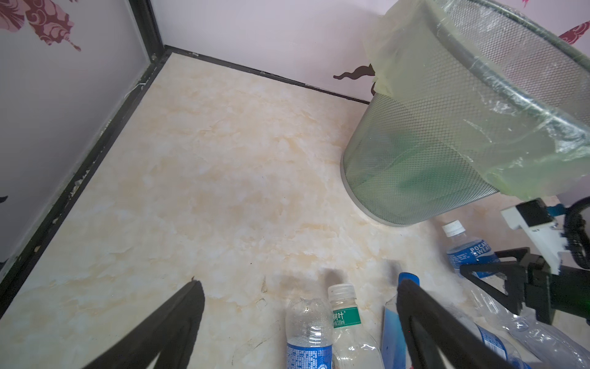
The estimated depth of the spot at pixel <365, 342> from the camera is 27.1 cm.
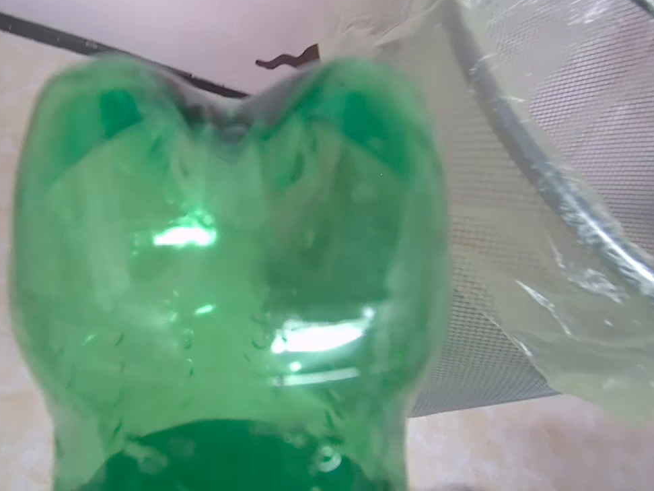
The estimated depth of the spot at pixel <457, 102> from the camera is 21.5 cm.
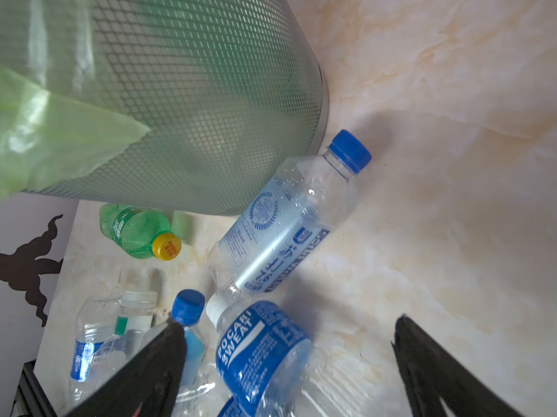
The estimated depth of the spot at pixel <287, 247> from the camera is 17.7 cm.
